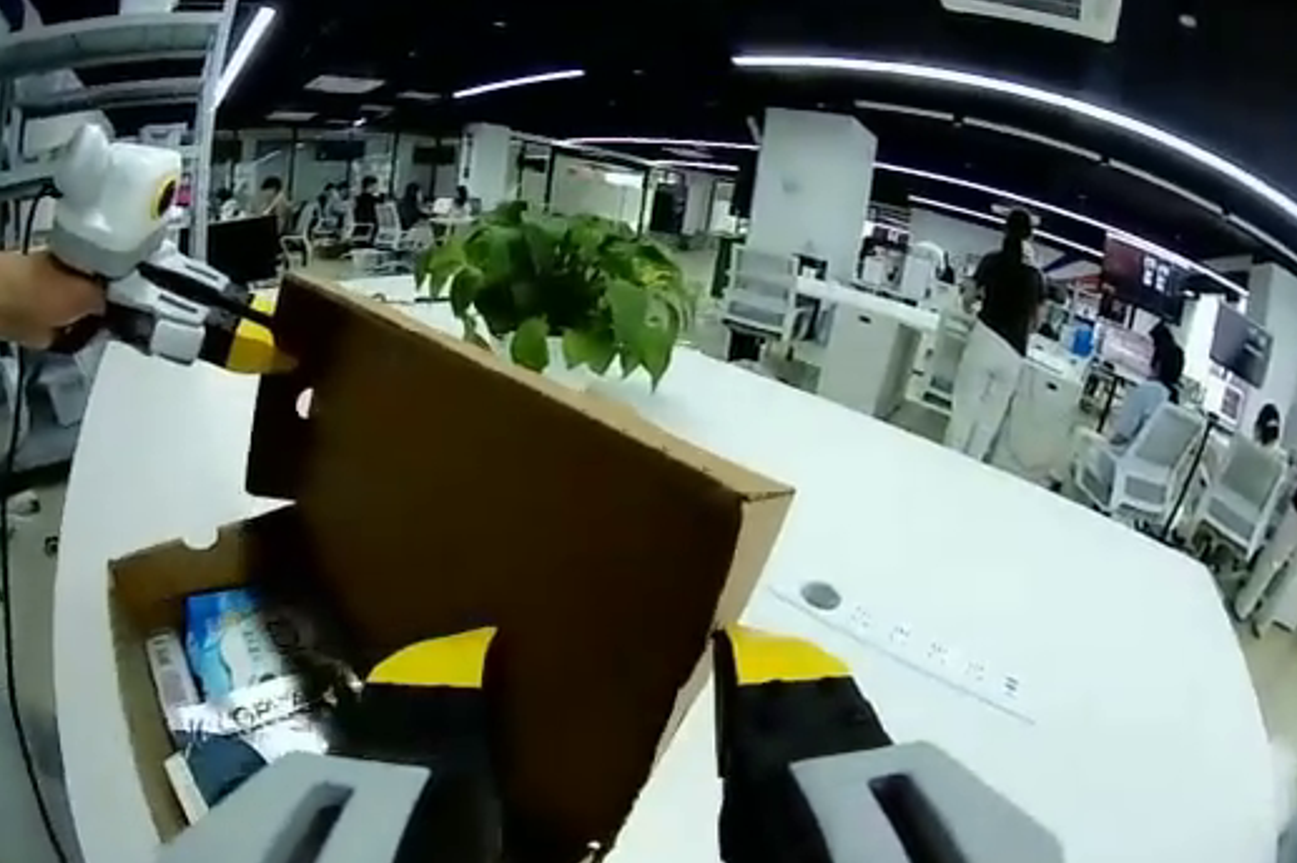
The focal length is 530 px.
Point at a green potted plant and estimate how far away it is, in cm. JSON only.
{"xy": [583, 287], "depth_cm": 62.2}
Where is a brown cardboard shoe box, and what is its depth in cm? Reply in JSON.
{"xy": [470, 492], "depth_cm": 18.2}
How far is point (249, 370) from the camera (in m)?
0.262
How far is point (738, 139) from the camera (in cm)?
533.5
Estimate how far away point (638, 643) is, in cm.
13.2
